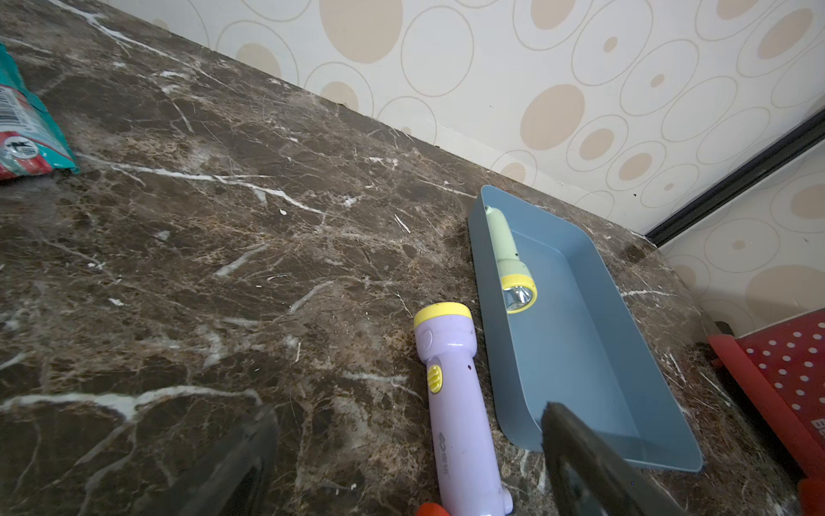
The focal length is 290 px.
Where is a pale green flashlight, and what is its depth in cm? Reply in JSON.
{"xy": [514, 273], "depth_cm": 27.2}
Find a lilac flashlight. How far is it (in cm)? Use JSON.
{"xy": [474, 493], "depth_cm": 15.7}
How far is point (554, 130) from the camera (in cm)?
50.6
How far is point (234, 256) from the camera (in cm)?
21.0
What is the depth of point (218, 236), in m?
0.213
